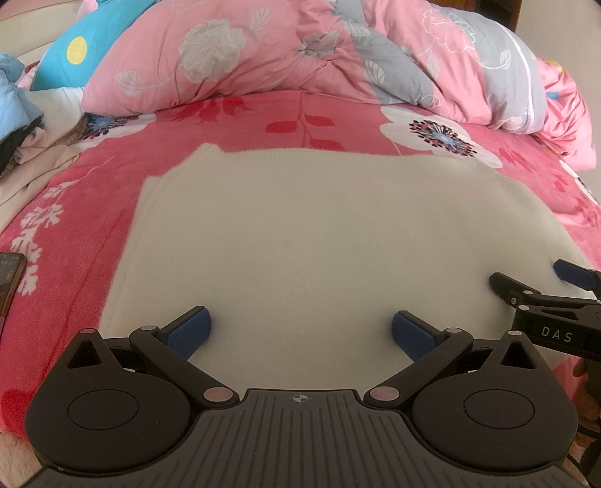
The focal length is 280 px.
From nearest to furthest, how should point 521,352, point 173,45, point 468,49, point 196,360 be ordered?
point 521,352, point 196,360, point 173,45, point 468,49

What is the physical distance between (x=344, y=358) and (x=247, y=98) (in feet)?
1.477

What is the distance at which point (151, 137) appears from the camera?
0.339 meters

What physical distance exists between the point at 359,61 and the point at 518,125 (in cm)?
43.0

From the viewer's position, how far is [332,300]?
15.5 cm

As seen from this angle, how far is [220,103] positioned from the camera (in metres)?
0.417

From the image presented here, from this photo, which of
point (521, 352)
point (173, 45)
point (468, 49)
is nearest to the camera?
point (521, 352)

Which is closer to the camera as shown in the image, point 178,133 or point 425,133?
point 178,133

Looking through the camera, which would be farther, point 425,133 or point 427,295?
point 425,133

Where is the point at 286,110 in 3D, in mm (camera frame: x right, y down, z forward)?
(-25, -228, 423)

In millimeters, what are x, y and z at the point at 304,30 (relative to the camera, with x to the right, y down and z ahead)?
(5, -370, 370)

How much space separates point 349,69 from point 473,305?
461 millimetres

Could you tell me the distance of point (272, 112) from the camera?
412 mm

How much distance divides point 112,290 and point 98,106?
0.374m

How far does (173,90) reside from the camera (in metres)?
0.337

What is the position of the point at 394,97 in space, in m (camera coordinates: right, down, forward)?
(0.183, -0.301, 0.478)

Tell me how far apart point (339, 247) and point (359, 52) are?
43.2 centimetres

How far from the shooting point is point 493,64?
376 millimetres

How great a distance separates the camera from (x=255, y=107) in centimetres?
41.9

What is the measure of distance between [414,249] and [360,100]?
0.412 metres

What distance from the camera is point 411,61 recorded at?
16.46 inches

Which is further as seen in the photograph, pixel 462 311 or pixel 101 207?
pixel 101 207

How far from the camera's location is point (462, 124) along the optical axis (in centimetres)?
50.0
